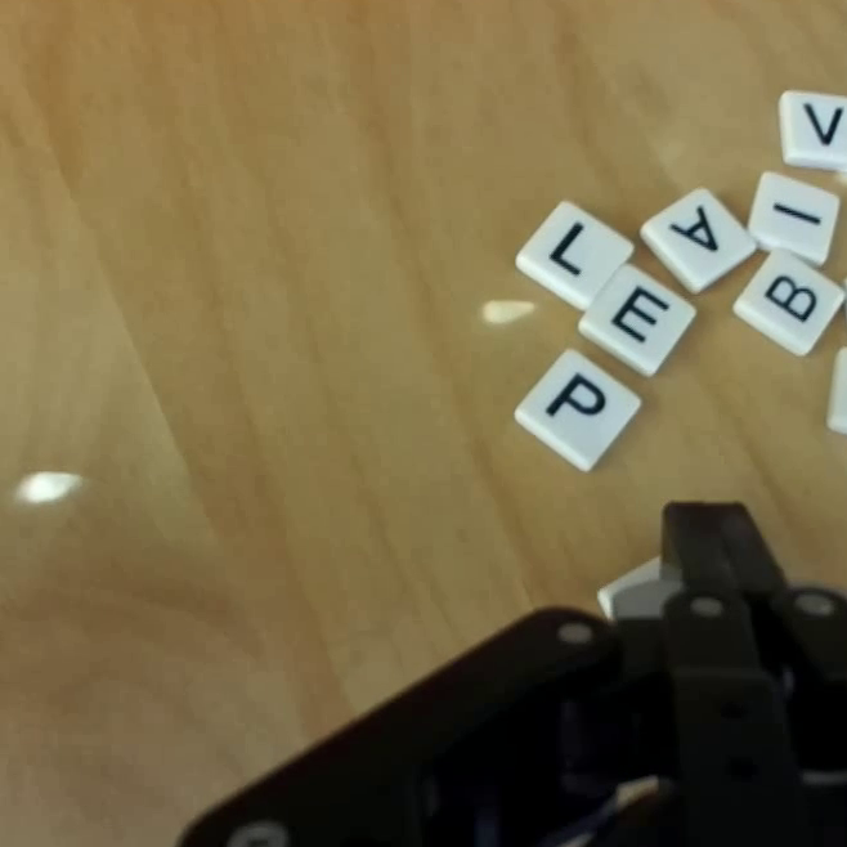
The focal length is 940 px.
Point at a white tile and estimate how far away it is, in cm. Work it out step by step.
Position in the image: (578, 250)
Opposite edges: (536, 230), (608, 278)
Size in pixels = √((608 − 536)² + (278 − 230)²) = 87 px
Physical size ≈ 1.8 cm
Depth = focal length × physical size ÷ size in pixels = 940 × 1.8 ÷ 87 = 19.4 cm
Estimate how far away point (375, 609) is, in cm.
17.2
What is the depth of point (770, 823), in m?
0.079
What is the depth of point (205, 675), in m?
0.165
